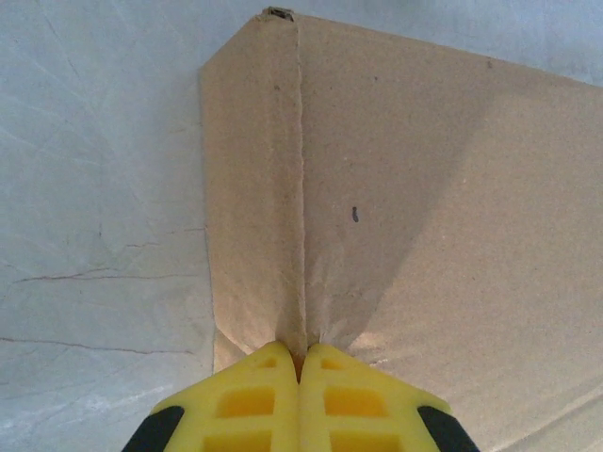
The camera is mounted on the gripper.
how much further back is point 586,68 compared to point 123,374
(in metres) No need to be exact. Tell me briefly. -> Something like 0.14 meters.
Okay, point 366,34 versus point 497,198: which one's closer to the camera? Tell me briefly. -> The nearer one is point 366,34.
What's the distance from my viewpoint to point 242,106? (in metres) No need to be exact. Tell me briefly. -> About 0.09 meters from the camera.
Point 55,415 is how far from the camera? (in metres) No need to be exact. Tell me briefly. -> It's 0.10 meters away.
What's the camera depth reading for point 351,293? (in metres) No need to be exact. Tell me briefly. -> I'd estimate 0.11 meters.
How far from point 242,106 is point 497,198? (in metres) No need to be exact. Tell me briefly. -> My estimate is 0.10 meters.
Next, the distance between point 586,68 and point 123,374. (in metres) No need to be exact. Tell me briefly. -> I'd say 0.32 meters.
